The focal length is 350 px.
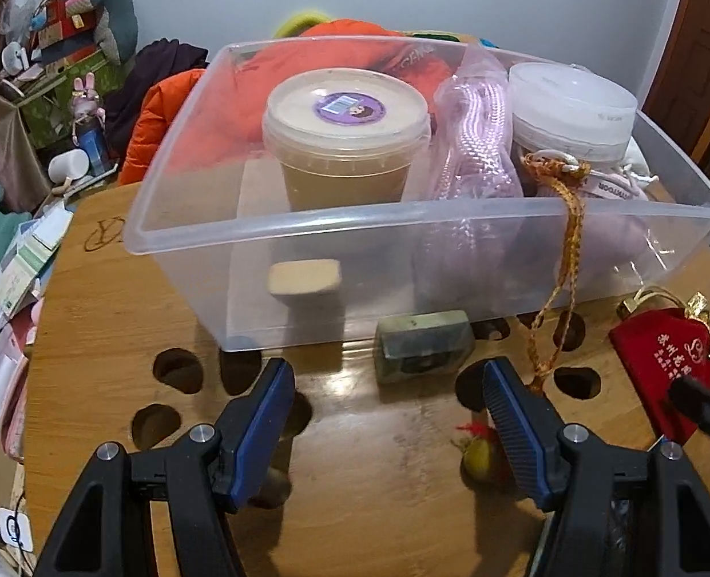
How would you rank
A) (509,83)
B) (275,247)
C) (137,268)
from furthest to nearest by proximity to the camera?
(137,268) > (509,83) > (275,247)

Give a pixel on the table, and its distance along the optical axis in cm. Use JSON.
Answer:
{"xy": [367, 499], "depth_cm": 10.9}

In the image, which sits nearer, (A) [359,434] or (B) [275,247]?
(B) [275,247]

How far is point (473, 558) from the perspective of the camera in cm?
9.4

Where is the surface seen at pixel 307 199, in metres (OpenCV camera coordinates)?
(-0.019, -0.034, 0.132)

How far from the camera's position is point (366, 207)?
83 mm

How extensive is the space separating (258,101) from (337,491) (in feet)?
0.69

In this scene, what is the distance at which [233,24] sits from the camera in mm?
1220

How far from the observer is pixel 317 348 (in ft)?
0.47

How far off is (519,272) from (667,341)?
112mm

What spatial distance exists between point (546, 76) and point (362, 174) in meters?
0.10

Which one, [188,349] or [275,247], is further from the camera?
[188,349]

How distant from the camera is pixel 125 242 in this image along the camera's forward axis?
75 millimetres

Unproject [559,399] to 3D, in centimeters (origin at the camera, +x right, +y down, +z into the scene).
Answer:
(8.7, 5.0, 12.9)

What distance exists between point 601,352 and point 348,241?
0.14 meters

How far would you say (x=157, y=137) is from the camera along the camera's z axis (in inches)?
13.15

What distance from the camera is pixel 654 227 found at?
101mm

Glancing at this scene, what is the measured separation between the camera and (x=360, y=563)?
9.5 cm
